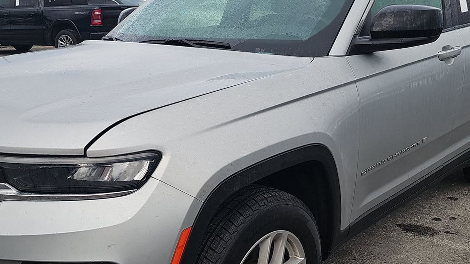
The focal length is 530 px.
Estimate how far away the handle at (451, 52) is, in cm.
275.2
